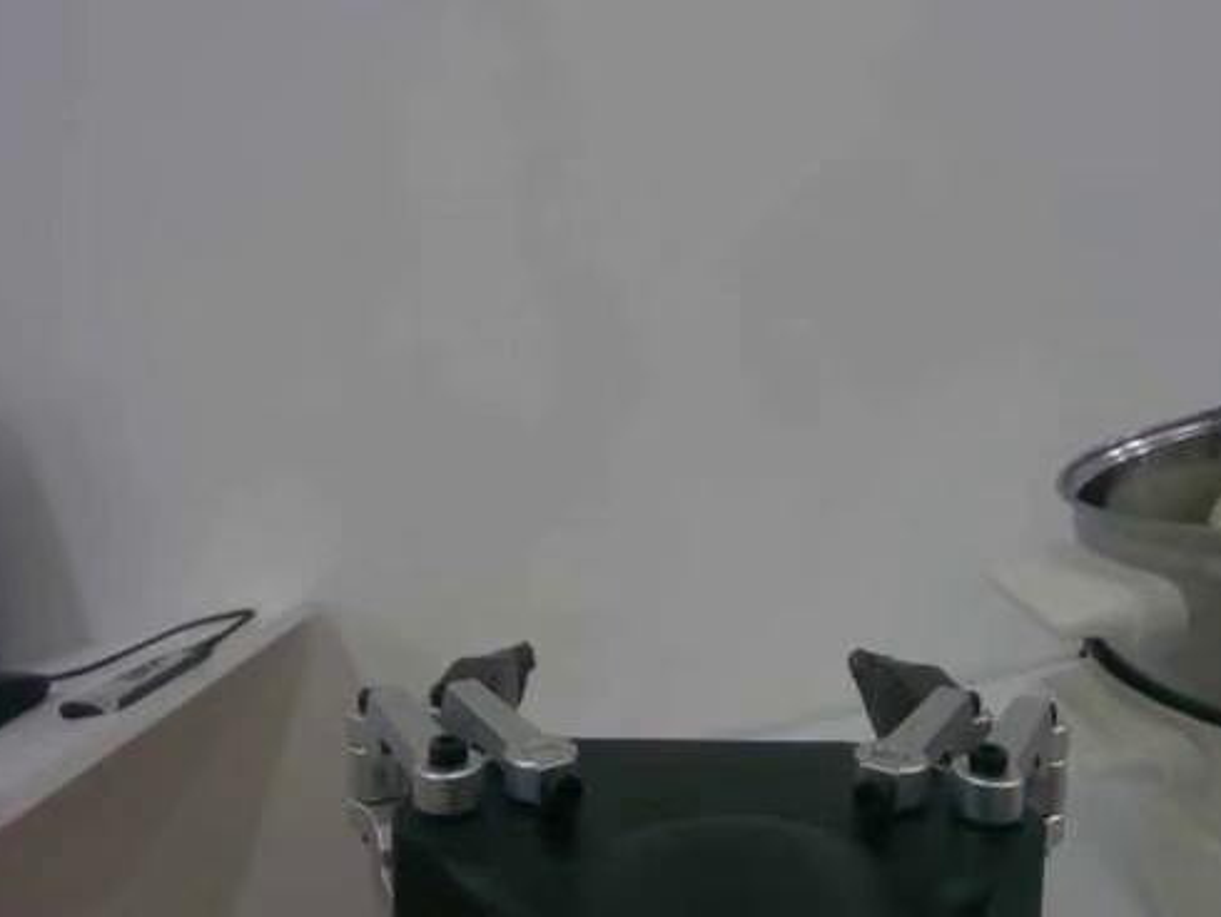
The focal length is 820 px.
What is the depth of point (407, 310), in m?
0.66
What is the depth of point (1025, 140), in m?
0.63
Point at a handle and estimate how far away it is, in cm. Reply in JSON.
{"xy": [1085, 594], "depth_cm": 31.5}
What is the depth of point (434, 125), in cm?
64.7
